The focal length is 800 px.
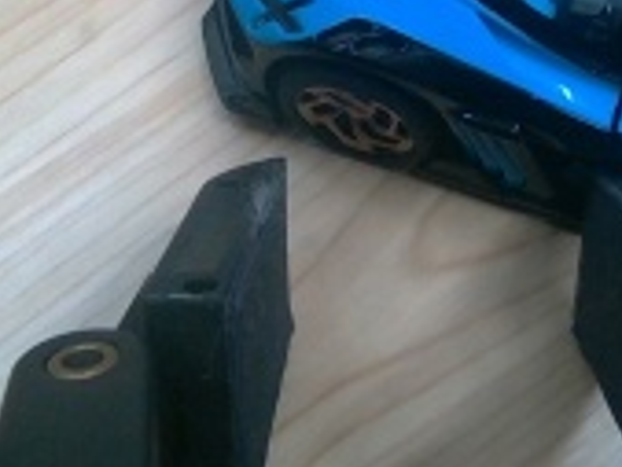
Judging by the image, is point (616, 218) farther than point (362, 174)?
No

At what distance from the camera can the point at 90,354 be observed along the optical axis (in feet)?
0.233

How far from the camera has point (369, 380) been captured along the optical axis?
0.111m

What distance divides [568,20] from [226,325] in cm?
5.9

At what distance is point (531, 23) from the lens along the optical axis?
0.099 m

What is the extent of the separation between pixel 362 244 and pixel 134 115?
4.0cm

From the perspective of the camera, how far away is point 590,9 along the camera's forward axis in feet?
0.317

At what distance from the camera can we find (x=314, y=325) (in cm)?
11.3

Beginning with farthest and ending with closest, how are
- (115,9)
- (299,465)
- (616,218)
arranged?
(115,9) > (299,465) > (616,218)

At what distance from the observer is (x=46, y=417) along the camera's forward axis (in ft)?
0.207

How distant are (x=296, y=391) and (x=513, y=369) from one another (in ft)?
0.099

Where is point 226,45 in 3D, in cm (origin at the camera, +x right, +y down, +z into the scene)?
(-1.2, -2.7, 11.5)

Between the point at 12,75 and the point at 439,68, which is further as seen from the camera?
the point at 12,75

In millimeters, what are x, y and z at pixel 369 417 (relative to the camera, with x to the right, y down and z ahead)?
(8, 25, 109)

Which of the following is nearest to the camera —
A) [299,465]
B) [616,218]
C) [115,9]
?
[616,218]

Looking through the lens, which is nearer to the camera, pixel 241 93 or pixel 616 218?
pixel 616 218

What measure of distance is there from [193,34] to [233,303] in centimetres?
6.7

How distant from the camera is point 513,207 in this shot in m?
0.115

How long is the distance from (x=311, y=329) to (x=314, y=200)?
0.063 ft

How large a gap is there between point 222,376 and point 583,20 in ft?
0.205

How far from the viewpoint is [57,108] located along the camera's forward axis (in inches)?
4.85

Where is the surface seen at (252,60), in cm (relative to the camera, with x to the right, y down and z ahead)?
(-0.8, -2.4, 11.0)

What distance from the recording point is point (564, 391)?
0.109 metres
